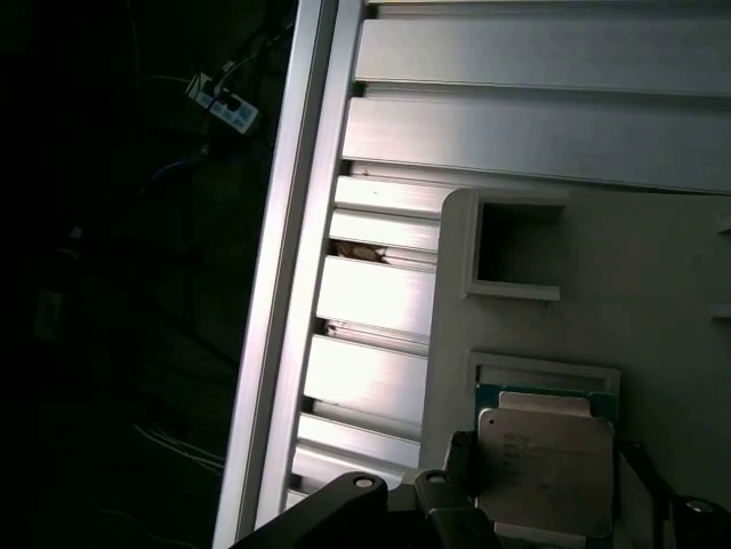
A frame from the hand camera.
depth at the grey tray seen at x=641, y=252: 16.7 cm
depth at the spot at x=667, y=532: 11.1 cm
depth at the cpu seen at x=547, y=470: 14.4 cm
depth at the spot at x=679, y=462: 15.9 cm
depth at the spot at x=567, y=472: 14.2 cm
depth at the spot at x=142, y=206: 121.9 cm
